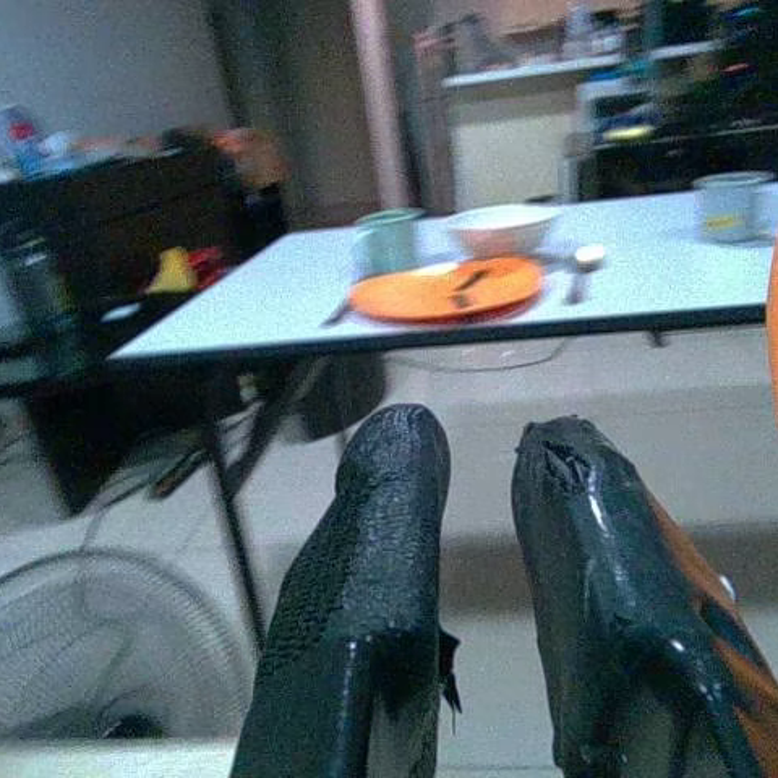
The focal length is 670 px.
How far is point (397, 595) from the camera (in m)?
0.059
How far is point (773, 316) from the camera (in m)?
0.231
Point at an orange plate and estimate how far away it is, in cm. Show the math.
Location: (415, 295)
Opposite edges: (355, 308), (540, 278)
Span in pixels = sqrt((540 - 355)^2 + (308 - 278)^2) = 187 px
Actual span ≈ 21.6 cm
Depth = focal length * actual span / span in pixels = 670 * 21.6 / 187 = 77.4 cm
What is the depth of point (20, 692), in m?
0.725
